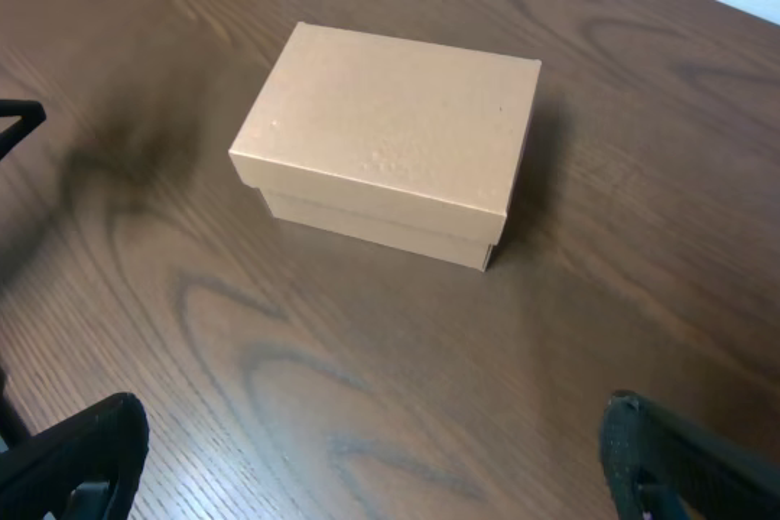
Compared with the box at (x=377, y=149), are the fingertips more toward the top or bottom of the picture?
Bottom.

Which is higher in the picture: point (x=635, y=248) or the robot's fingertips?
Point (x=635, y=248).

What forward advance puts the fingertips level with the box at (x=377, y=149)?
Approx. 24.4 cm.

